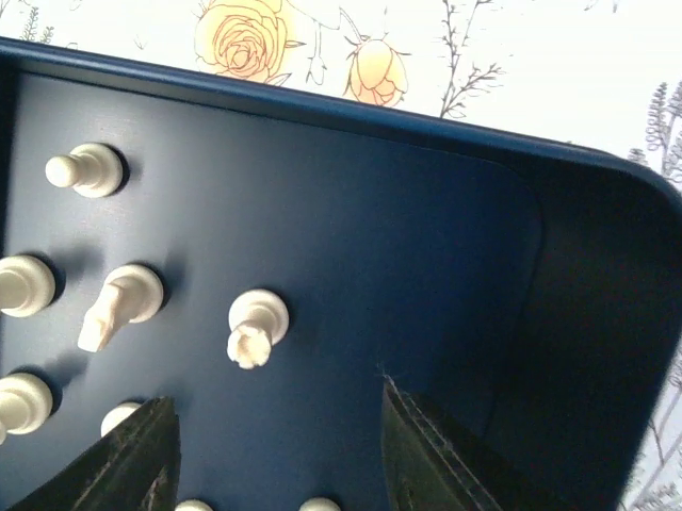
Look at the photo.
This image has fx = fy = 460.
In gripper-forward terms, how far away is the knight at 117,303 from the tips? Report lengths in inches. about 1.2 in
whats the distance to the white rook at 257,325 from the gripper fingers
Report lengths in inches. about 1.3 in
Where does the knight at 117,303 sit, left or right, with respect to the gripper? left
